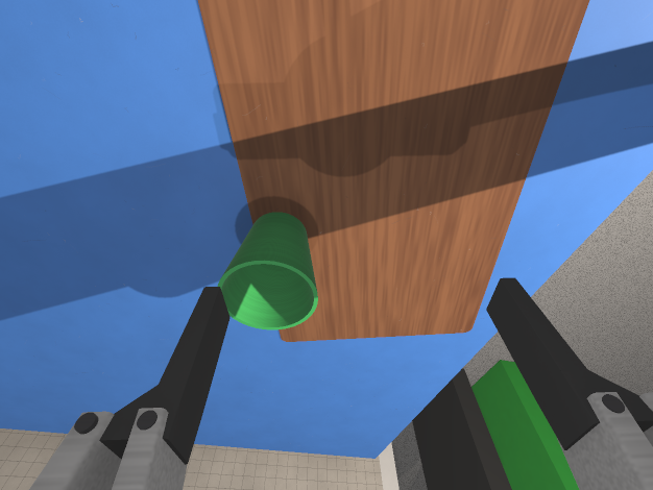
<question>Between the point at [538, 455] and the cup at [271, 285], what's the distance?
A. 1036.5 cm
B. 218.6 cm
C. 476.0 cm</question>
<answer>B</answer>
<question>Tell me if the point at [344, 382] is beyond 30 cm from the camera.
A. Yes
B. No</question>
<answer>A</answer>
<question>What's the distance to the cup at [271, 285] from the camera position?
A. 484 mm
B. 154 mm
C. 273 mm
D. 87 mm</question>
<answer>C</answer>
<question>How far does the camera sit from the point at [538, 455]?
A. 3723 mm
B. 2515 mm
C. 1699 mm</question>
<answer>C</answer>
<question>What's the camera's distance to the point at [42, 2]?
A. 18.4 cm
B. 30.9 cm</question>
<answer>A</answer>
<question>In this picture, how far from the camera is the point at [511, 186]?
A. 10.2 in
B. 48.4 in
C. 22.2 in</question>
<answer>A</answer>
